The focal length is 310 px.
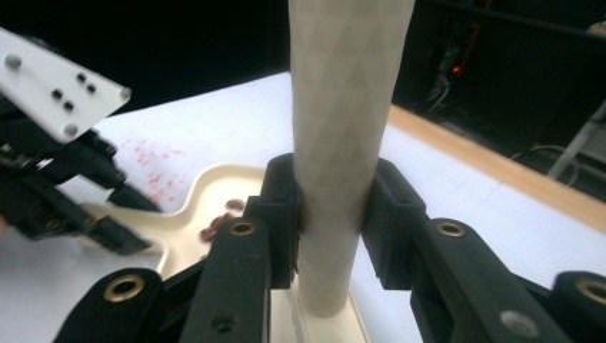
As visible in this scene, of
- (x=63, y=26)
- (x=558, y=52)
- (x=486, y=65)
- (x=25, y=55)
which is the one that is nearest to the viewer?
(x=25, y=55)

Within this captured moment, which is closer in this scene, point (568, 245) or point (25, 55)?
point (25, 55)

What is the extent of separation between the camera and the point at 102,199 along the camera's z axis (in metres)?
0.292

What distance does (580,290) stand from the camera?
0.184ft

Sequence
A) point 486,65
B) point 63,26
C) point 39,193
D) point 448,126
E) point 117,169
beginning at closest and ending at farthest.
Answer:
point 39,193
point 117,169
point 63,26
point 486,65
point 448,126

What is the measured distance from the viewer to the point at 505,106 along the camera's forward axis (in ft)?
5.288

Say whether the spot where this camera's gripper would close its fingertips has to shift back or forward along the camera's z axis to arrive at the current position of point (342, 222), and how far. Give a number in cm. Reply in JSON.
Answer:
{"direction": "back", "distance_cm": 2.2}

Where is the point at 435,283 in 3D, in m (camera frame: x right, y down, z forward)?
(0.029, 0.025, 0.068)

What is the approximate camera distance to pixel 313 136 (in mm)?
74

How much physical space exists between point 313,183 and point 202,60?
1.123 metres

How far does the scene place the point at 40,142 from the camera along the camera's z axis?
166 millimetres

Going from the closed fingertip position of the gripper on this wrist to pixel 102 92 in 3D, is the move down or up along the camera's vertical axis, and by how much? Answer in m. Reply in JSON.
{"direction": "up", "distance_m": 0.053}

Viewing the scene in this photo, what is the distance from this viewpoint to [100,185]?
23.6 centimetres

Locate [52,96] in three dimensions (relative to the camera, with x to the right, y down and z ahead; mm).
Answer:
(-124, -37, 153)

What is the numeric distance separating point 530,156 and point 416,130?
4.628 feet

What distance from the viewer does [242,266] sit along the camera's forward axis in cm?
5.9

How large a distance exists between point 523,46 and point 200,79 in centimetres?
148.5

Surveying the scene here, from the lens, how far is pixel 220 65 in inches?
44.88

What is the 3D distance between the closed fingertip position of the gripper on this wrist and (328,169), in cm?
3.5

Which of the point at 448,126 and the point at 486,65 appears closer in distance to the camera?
the point at 486,65

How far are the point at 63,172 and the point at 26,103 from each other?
0.299 feet

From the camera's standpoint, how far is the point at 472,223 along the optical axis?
310 millimetres

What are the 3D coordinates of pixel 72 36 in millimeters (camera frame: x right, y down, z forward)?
(-586, -343, 785)

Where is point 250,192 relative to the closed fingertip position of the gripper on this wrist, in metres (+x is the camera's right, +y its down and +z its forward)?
(-0.061, 0.015, 0.201)

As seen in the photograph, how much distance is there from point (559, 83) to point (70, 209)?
176.2cm

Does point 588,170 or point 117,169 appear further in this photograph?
point 588,170

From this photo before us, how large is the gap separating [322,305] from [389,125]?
14.37 inches
